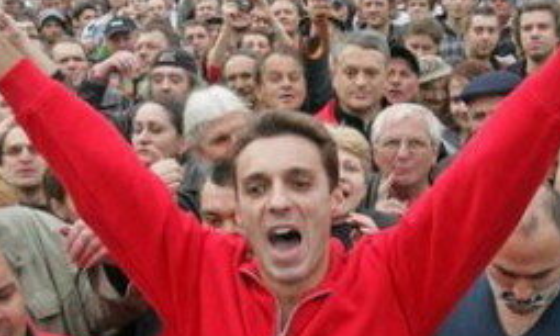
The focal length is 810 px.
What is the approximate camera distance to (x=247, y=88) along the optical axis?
6.00m

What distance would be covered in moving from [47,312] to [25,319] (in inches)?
26.6

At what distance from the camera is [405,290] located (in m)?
1.95

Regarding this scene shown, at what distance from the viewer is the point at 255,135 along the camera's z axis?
84.9 inches

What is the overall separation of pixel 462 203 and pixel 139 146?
290 centimetres

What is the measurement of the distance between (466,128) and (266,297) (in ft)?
10.4

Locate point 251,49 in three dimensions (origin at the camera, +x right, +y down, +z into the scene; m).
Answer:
(-0.26, -1.08, 7.42)

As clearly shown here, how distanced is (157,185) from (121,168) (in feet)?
0.35

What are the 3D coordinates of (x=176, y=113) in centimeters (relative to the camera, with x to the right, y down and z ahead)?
(-61, -33, 485)

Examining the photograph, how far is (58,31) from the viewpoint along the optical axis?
1040 cm

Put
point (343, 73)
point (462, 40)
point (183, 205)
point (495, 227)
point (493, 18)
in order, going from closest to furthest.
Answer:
point (495, 227) < point (183, 205) < point (343, 73) < point (493, 18) < point (462, 40)

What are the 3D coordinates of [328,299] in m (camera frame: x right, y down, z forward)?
(0.11, 0.31, 1.93)

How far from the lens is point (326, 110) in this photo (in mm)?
5304

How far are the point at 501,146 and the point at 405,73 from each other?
3.87 meters

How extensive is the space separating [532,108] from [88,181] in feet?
3.59

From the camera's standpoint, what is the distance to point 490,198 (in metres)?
1.81

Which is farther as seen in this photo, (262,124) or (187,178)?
(187,178)

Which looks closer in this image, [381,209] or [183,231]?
[183,231]

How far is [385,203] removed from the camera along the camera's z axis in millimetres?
3869

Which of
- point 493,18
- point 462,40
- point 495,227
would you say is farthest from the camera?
point 462,40

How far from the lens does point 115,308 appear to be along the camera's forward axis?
291 centimetres

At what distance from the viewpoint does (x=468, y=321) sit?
96.6 inches

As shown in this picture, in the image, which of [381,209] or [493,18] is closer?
[381,209]
